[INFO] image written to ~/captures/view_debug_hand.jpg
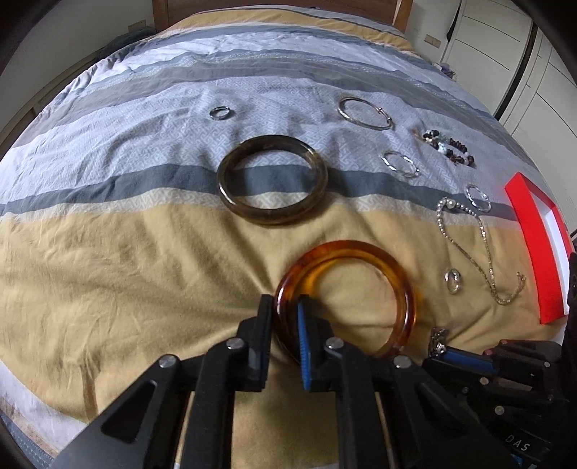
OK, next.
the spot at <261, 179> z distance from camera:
0.15 m
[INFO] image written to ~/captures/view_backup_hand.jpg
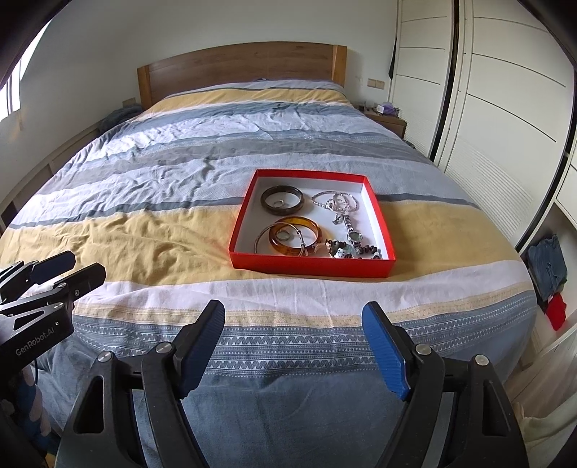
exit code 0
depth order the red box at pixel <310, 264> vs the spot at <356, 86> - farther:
The spot at <356, 86>
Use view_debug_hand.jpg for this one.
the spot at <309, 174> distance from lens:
0.15 m
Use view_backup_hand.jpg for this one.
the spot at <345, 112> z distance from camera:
1.03 m
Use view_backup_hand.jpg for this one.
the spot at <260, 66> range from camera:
1.38 m
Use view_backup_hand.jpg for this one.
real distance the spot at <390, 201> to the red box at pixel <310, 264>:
0.24 m
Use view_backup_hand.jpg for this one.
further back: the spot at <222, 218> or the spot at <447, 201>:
The spot at <447, 201>
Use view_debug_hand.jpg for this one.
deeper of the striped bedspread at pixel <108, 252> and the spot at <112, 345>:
The striped bedspread at pixel <108, 252>
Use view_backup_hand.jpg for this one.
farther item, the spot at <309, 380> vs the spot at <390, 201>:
The spot at <390, 201>
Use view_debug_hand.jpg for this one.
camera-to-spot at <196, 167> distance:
0.15 m
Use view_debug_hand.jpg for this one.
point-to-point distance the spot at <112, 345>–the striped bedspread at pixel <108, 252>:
0.06 m
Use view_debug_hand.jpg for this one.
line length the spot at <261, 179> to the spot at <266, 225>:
0.04 m
